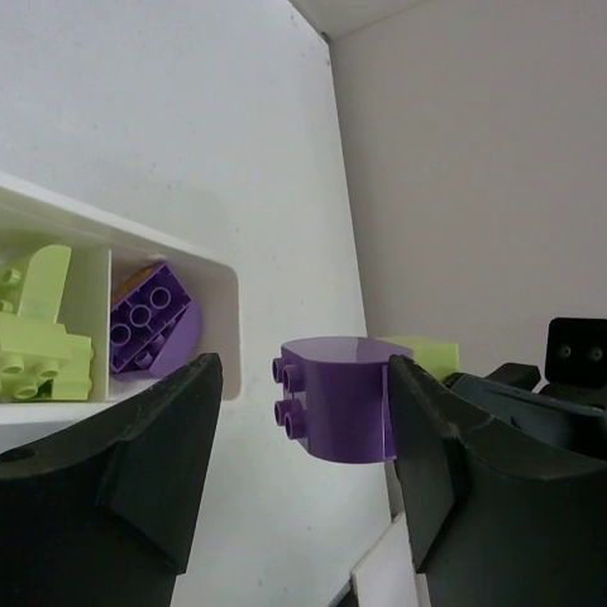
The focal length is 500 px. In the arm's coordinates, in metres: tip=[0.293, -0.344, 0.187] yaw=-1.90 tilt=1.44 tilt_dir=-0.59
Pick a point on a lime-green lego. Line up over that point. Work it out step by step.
Lime-green lego: pixel (25, 287)
Going straight down, the gripper lands at: (58, 402)
Error right in the picture ≈ -0.011 m
Error up in the picture ≈ 0.052 m
Picture right, in the arm's axes = (cos(yaw), sin(yaw)) = (cos(-1.90), sin(-1.90)) = (-0.323, -0.946)
Picture up, in the arm's axes = (-sin(yaw), cos(yaw)) = (0.946, -0.323)
Move = error right * picture right + error up * picture up = -0.011 * (-0.323, -0.946) + 0.052 * (0.946, -0.323) = (0.053, -0.006) m
Target = tip + move = (0.293, -0.344) + (0.053, -0.006) = (0.346, -0.350) m
Distance to move = sqrt(0.053^2 + (-0.006)^2) = 0.053 m
Lined up already (within 0.02 m)? 0.053 >= 0.02, so no
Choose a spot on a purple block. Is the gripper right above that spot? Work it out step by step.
Purple block: pixel (152, 300)
Going straight down, the gripper lands at: (58, 402)
Error right in the picture ≈ 0.070 m
Error up in the picture ≈ 0.080 m
Picture right, in the arm's axes = (cos(yaw), sin(yaw)) = (cos(-1.90), sin(-1.90)) = (-0.323, -0.946)
Picture up, in the arm's axes = (-sin(yaw), cos(yaw)) = (0.946, -0.323)
Move = error right * picture right + error up * picture up = 0.070 * (-0.323, -0.946) + 0.080 * (0.946, -0.323) = (0.053, -0.092) m
Target = tip + move = (0.293, -0.344) + (0.053, -0.092) = (0.346, -0.436) m
Distance to move = sqrt(0.053^2 + (-0.092)^2) = 0.106 m
Lined up (within 0.02 m)? 0.106 >= 0.02, so no
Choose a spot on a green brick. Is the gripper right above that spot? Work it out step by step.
Green brick: pixel (14, 353)
Going straight down, the gripper lands at: (58, 402)
Error right in the picture ≈ -0.018 m
Error up in the picture ≈ 0.017 m
Picture right, in the arm's axes = (cos(yaw), sin(yaw)) = (cos(-1.90), sin(-1.90)) = (-0.323, -0.946)
Picture up, in the arm's axes = (-sin(yaw), cos(yaw)) = (0.946, -0.323)
Move = error right * picture right + error up * picture up = -0.018 * (-0.323, -0.946) + 0.017 * (0.946, -0.323) = (0.022, 0.012) m
Target = tip + move = (0.293, -0.344) + (0.022, 0.012) = (0.315, -0.332) m
Distance to move = sqrt(0.022^2 + 0.012^2) = 0.025 m
Lined up (within 0.02 m)? 0.025 >= 0.02, so no
